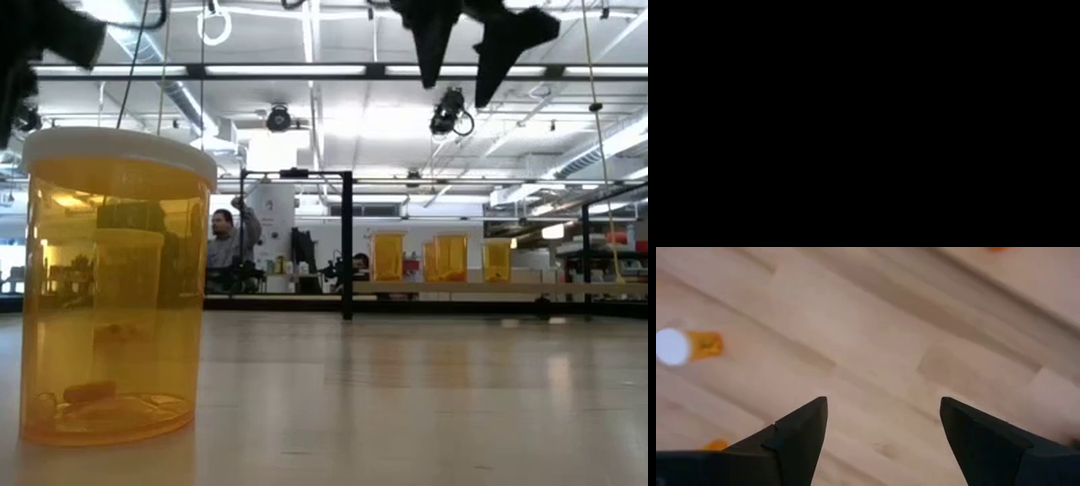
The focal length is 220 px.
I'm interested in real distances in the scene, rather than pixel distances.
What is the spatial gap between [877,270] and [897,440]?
0.249m

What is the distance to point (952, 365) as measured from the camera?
30.5 centimetres

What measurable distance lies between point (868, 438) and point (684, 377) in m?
0.310

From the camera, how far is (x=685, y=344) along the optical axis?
26.1 centimetres

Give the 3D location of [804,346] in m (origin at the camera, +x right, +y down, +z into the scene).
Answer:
(-0.093, -0.033, 0.316)

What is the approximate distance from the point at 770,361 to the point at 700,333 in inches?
3.90

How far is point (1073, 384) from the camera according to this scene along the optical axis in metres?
0.298

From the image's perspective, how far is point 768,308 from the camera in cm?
31.1

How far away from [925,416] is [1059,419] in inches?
7.57

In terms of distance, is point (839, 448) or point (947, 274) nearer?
point (947, 274)

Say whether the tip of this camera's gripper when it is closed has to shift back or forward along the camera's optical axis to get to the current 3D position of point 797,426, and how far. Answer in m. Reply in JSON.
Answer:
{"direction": "back", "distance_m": 0.037}

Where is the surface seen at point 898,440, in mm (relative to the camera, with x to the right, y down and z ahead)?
(48, 110, 329)

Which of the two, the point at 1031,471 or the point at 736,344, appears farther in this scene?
the point at 736,344

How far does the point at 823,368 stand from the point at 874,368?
7.7 centimetres

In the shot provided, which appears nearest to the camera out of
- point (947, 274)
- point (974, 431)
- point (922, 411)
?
point (974, 431)

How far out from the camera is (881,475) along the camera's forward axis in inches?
13.39

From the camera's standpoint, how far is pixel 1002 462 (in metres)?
0.065

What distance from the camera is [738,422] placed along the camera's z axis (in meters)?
0.345

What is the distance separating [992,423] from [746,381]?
0.348m

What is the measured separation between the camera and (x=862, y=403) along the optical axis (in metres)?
0.324

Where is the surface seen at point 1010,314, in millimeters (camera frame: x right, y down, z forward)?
(196, -73, 289)

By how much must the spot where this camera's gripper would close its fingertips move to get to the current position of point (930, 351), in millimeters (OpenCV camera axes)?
(80, -42, 195)

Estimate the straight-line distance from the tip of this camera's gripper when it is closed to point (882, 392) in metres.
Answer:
0.211

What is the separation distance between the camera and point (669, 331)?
0.260 m

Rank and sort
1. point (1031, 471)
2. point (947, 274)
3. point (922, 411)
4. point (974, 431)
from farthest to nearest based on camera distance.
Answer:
point (922, 411) → point (947, 274) → point (974, 431) → point (1031, 471)

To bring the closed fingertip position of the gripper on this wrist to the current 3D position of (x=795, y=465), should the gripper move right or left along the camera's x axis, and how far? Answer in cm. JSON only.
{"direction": "left", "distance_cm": 3.4}
